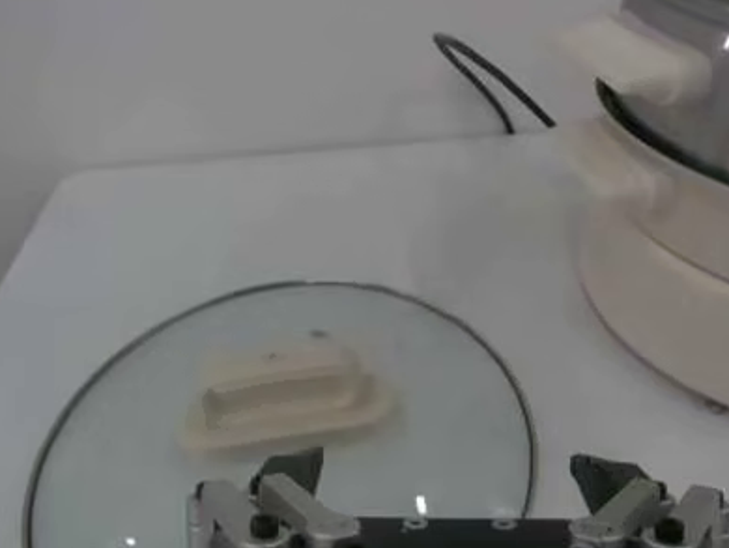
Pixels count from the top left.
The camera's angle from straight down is 51°.
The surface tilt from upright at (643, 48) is 72°.
